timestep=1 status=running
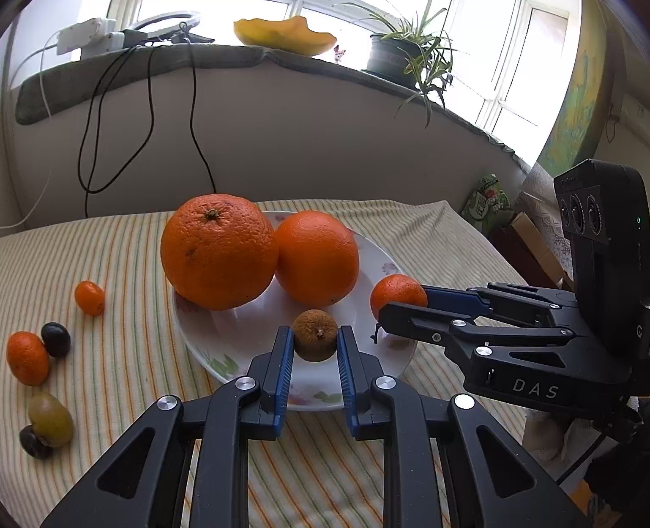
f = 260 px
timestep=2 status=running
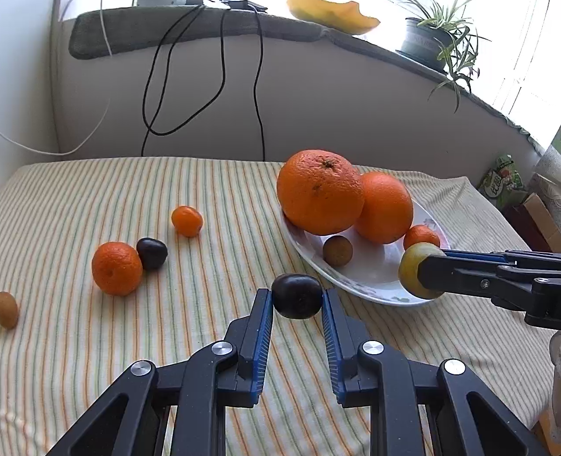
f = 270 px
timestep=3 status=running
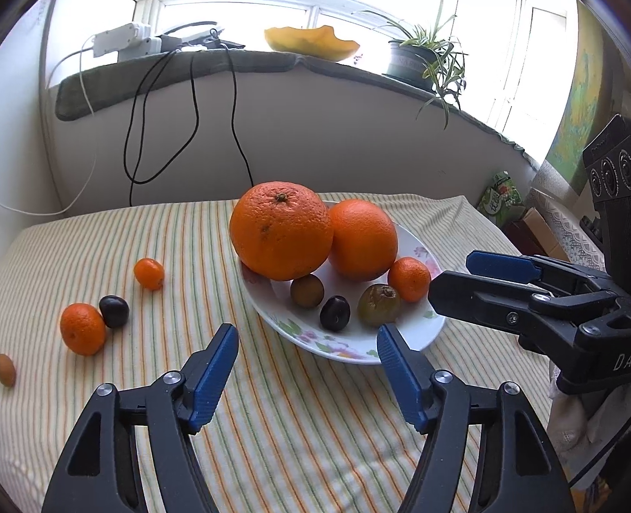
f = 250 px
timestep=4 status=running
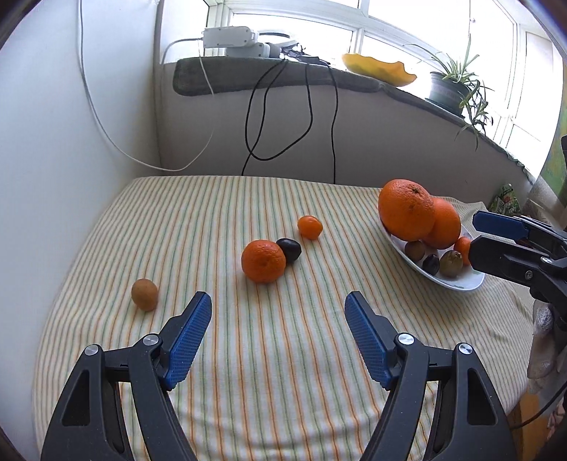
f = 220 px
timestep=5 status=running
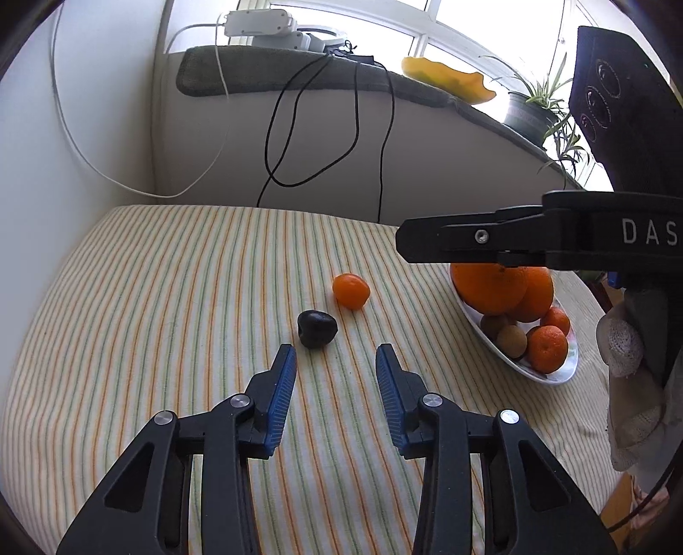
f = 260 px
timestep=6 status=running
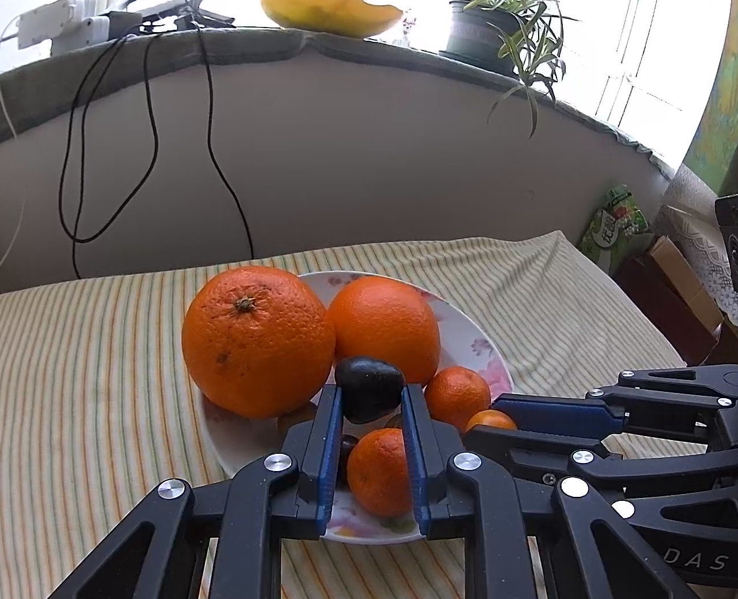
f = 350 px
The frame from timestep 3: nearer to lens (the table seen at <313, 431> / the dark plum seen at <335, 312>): table
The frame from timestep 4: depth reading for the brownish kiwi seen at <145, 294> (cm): 15.2
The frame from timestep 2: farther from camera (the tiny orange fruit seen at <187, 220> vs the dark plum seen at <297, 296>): tiny orange fruit
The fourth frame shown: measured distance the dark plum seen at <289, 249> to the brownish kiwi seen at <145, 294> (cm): 13.9
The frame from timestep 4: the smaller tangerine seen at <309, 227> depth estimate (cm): 24.4
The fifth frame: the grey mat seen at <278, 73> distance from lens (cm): 27.3
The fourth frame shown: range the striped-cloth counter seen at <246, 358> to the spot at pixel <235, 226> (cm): 15.1
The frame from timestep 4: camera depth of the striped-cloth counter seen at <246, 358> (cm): 14.4
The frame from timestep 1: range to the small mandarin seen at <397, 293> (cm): 15.3
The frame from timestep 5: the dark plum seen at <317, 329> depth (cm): 16.1
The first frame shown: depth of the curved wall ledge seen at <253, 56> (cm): 27.7
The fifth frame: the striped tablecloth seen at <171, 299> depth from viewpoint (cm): 16.5
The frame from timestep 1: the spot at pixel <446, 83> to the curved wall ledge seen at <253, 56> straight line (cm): 30.0
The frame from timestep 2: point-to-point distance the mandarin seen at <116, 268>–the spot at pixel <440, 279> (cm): 19.7
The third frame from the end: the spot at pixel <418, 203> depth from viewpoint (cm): 20.3
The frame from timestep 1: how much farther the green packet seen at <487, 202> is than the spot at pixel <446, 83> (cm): 39.2
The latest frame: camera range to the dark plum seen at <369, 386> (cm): 11.9
